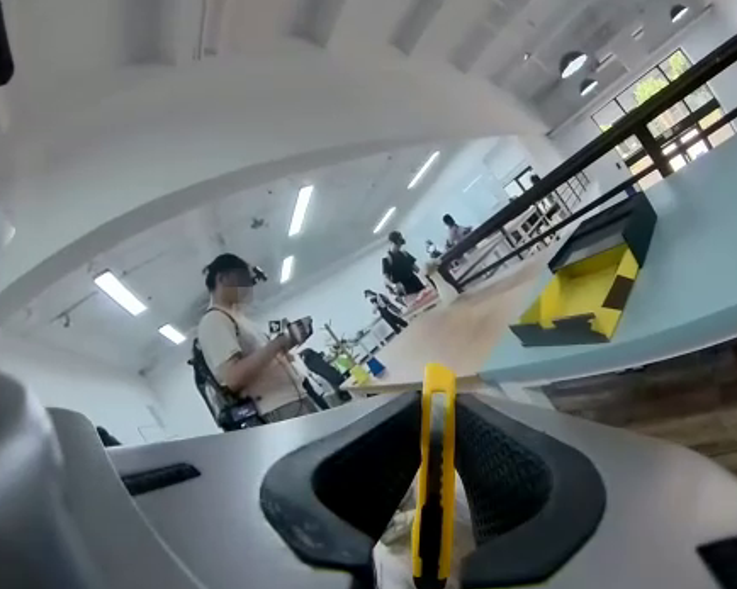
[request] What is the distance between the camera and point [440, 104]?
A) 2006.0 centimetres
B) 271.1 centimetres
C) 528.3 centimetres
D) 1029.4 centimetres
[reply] B
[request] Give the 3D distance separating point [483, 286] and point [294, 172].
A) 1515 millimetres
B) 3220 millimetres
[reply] A
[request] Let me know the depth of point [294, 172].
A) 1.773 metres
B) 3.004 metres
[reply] A
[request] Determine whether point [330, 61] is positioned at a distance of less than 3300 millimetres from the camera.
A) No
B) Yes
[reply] B
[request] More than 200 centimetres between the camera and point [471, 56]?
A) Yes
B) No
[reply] A
